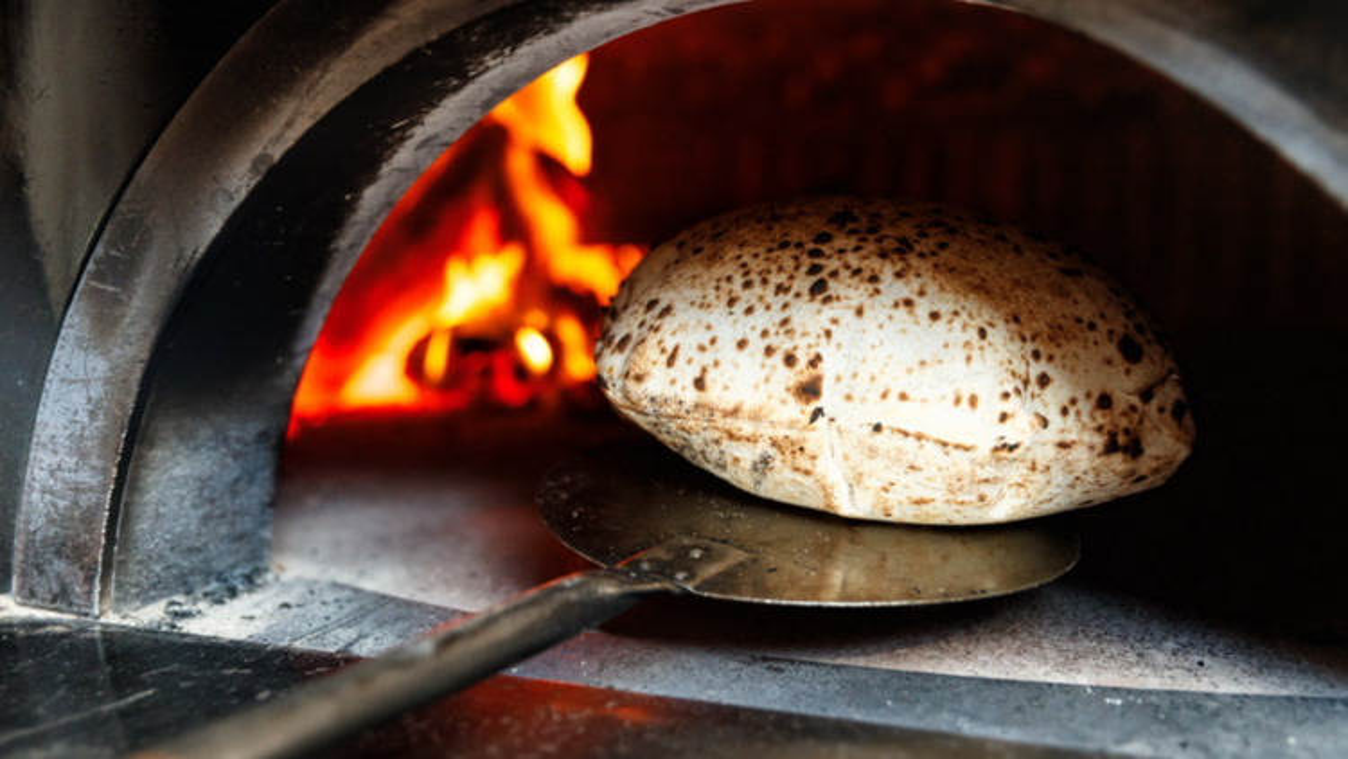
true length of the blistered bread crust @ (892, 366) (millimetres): 225
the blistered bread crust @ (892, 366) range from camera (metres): 0.444
